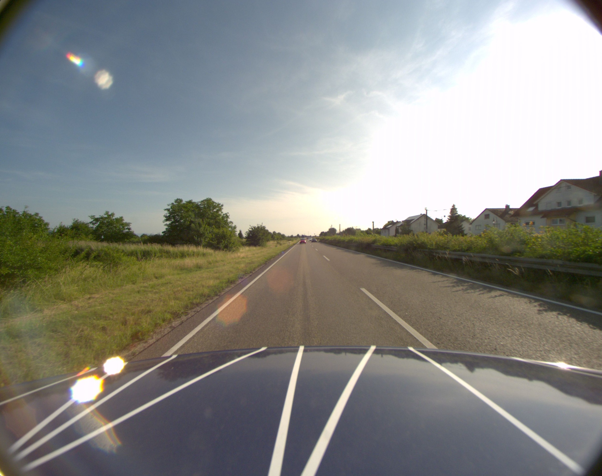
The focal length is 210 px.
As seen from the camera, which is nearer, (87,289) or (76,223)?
(87,289)

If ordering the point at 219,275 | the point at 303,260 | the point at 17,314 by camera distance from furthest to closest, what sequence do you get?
the point at 303,260 > the point at 219,275 > the point at 17,314

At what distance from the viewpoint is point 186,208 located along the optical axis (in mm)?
37167

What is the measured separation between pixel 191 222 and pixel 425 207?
4345 centimetres

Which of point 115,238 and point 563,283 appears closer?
point 563,283

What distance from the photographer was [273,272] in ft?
35.1

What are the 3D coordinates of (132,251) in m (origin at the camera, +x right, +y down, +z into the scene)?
(-15.21, 1.01, 18.98)

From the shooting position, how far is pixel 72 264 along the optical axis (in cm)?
870

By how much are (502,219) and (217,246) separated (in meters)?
66.7

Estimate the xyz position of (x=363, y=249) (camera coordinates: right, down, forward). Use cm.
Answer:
(640, 90, 2199)

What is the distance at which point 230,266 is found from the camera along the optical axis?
14.3 meters

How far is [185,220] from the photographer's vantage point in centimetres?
3586

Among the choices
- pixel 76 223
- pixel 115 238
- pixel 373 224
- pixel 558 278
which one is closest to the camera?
pixel 558 278

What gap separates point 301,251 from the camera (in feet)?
82.9

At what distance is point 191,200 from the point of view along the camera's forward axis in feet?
134

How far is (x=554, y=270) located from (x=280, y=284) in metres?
7.68

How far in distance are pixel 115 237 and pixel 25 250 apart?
35303mm

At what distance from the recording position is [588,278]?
15.7 ft

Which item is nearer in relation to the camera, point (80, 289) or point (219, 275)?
point (80, 289)

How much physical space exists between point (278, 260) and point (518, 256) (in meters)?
12.9

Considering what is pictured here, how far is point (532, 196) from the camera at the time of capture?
41.2m

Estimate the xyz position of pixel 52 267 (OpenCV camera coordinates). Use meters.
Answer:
(-8.26, 0.91, 7.00)

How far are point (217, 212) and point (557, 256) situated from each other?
137 feet
